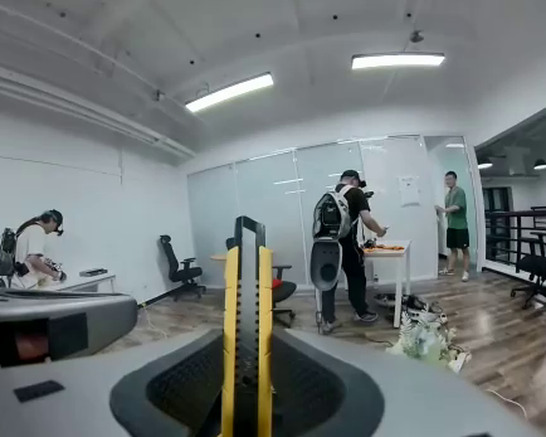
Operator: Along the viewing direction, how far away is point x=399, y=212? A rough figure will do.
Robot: 2.8 meters
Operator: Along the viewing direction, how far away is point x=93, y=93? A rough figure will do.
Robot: 1.8 meters
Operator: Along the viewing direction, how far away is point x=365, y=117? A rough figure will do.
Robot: 3.0 meters
